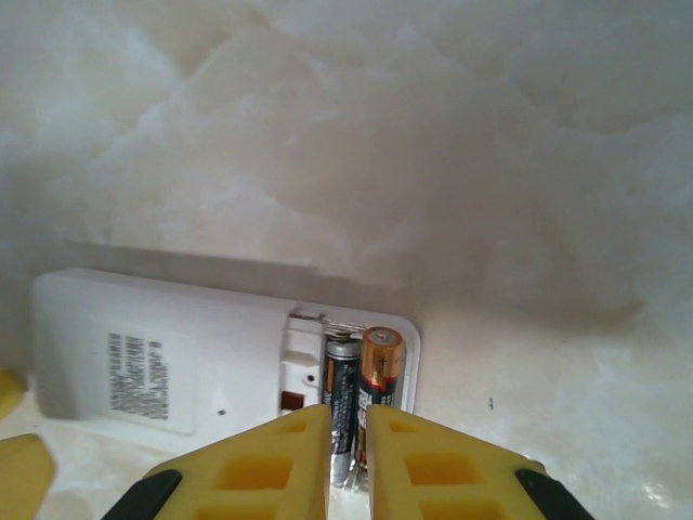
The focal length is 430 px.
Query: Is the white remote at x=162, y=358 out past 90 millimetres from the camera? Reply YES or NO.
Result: YES
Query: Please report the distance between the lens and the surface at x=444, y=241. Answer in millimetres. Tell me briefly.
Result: Close to 118 millimetres.
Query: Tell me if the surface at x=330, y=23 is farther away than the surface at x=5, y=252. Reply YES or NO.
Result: NO
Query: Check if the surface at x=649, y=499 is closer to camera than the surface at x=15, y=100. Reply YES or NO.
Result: YES
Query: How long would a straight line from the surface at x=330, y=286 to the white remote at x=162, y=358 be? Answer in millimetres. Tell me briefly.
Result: My estimate is 55 millimetres.
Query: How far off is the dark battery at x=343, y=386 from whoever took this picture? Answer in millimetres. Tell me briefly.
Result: I'd say 116 millimetres.
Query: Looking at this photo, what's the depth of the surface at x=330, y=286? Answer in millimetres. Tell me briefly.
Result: About 129 millimetres.
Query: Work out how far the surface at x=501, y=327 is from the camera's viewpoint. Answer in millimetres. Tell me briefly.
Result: Looks like 117 millimetres.
